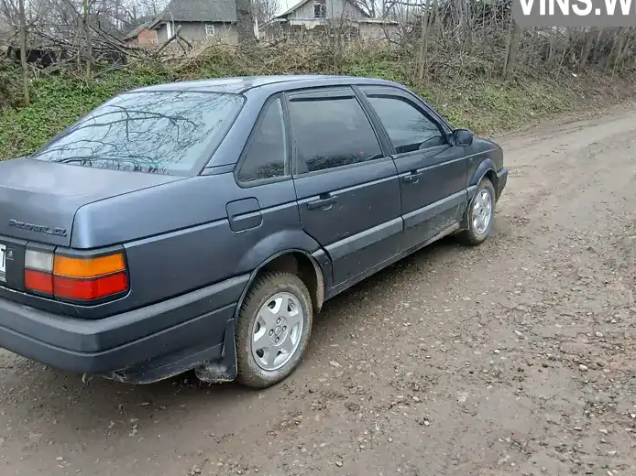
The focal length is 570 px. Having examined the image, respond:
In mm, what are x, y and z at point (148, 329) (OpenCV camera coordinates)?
(-768, 414, 2588)

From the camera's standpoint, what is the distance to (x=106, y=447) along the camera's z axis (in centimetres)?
287

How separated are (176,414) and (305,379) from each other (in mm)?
770

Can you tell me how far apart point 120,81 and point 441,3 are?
9.73 metres

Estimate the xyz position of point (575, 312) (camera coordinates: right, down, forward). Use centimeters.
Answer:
(187, 54, 414)

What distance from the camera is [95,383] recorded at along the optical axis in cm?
345

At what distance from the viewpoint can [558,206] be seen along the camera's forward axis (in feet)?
22.8

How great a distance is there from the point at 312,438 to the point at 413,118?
283cm

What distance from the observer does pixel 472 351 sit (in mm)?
3650

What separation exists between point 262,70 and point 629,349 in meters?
11.0

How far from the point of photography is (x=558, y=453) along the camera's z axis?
8.75ft

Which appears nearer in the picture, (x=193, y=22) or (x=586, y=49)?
(x=586, y=49)

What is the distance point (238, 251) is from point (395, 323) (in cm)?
161

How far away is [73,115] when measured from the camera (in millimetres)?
9969

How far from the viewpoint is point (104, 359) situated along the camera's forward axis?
98.0 inches

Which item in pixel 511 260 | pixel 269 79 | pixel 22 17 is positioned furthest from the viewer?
pixel 22 17

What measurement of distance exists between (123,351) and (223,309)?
545mm

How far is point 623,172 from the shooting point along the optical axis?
867cm

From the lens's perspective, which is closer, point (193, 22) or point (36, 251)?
point (36, 251)

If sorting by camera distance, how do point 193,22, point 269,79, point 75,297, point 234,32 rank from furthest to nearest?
point 193,22, point 234,32, point 269,79, point 75,297

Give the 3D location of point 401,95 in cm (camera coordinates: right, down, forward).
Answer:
(68, -116, 465)

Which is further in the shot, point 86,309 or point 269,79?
point 269,79

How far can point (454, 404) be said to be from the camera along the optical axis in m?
3.10
